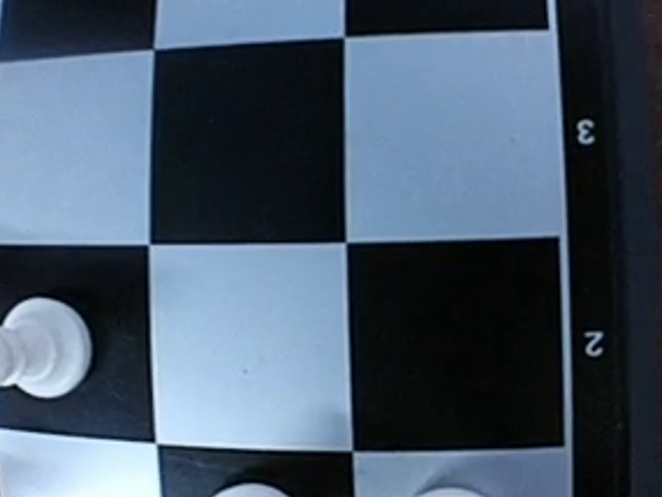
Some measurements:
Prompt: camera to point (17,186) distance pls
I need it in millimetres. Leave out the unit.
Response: 127

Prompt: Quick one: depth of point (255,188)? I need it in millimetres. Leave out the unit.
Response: 120

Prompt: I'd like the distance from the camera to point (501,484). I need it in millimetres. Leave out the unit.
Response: 112

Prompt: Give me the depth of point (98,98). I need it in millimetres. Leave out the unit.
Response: 125

